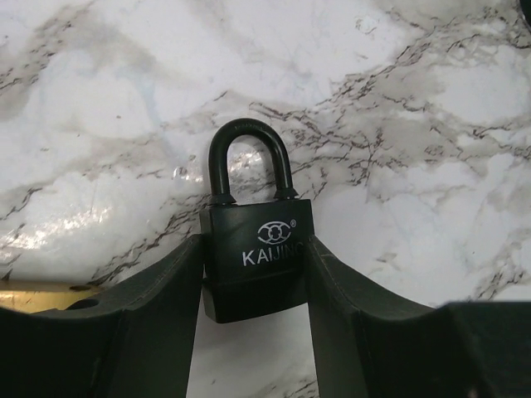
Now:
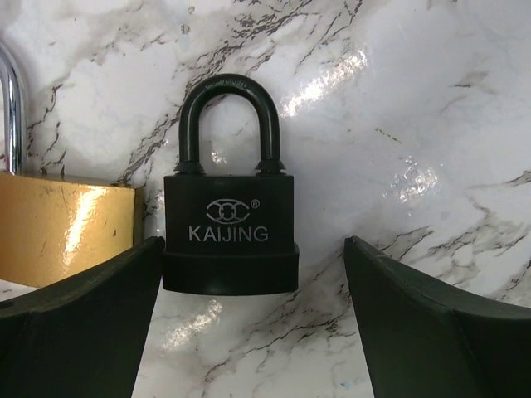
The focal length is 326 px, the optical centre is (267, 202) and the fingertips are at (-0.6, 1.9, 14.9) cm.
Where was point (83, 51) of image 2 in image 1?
[76, 164]
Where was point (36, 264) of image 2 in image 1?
out of view
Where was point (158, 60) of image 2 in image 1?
[151, 190]
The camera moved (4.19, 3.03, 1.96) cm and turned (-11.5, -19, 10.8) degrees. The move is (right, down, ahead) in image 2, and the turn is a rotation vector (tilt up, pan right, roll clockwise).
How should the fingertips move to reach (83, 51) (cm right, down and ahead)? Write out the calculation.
Same point in image 1: (76, 164)
Lens distortion: small
Without the rotation = (76, 164) rotated by (11.5, 19, -10.8) degrees = (189, 128)
Shift in x = 189 - 83 = 106 px
Pixels from centre = 189 - 267 = -78 px
Depth = (focal length · move right - pixels from centre · move ahead) / shift = (326 · 4.19 - (-78) · 1.96) / 106 = (1365.94 - (-152.88)) / 106 = 1518.82 / 106 = 14.3 cm
Right of the camera = (x - centre x) · depth / focal length = (83 - 267) · 14.3 / 326 = -8.1 cm
Down from the camera = (y - centre y) · depth / focal length = (51 - 202) · 14.3 / 326 = -6.6 cm
From the fingertips = (right, down, depth) - fingertips = (-8.1, -6.6, 14.3) - (-0.6, 1.9, 14.9) = (-7.5, -8.5, -0.6) cm
If I closed now, would that point be between the fingertips? no
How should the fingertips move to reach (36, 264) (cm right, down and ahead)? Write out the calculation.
Same point in image 1: out of view, so can't triangulate
Depth by eye ≈ 14.3 cm
Right of the camera ≈ -10.3 cm
Down from the camera ≈ 2.8 cm
From the fingertips = (right, down, depth) - fingertips = (-10.3, 2.8, 14.3) - (-0.6, 1.9, 14.9) = (-9.7, 0.9, -0.6) cm
If I closed now, would that point be between the fingertips? no
